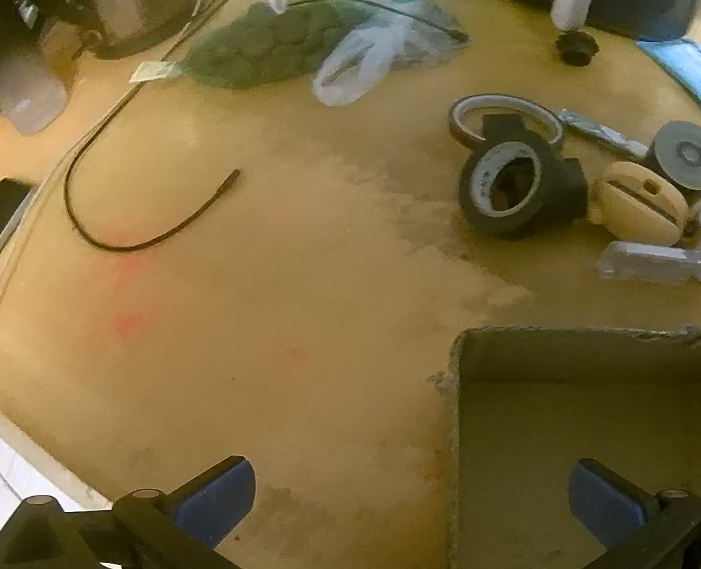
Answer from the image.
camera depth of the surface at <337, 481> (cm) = 25.3
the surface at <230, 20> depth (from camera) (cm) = 49.4
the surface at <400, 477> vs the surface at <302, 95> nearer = surface at <400, 477>
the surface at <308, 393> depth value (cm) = 27.9
